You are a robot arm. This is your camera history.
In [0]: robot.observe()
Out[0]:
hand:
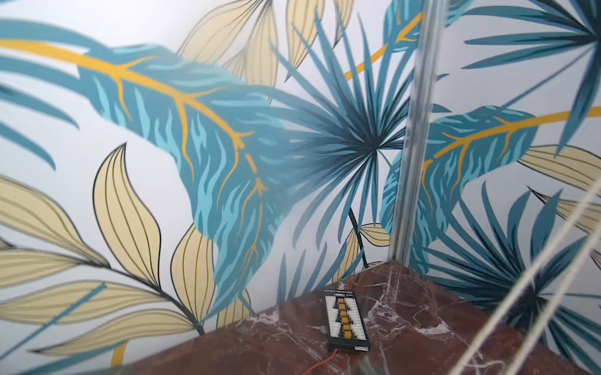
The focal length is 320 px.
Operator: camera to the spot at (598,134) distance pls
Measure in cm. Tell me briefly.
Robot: The distance between the lens and the spot at (598,134) is 58.9cm.
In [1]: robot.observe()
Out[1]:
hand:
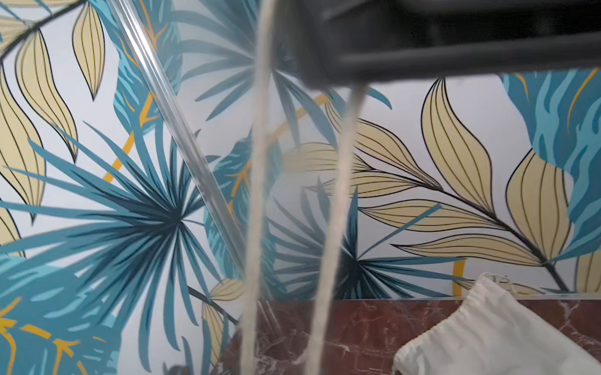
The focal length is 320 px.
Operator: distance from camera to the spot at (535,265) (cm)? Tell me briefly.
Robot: The distance from the camera to the spot at (535,265) is 60.3cm.
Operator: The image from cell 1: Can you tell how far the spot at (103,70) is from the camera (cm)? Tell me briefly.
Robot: The spot at (103,70) appears at a camera distance of 57.2cm.
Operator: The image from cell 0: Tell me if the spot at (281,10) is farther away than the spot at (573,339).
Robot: No.
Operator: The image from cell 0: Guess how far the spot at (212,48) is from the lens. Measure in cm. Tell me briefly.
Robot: The estimated depth of the spot at (212,48) from the camera is 46.9cm.
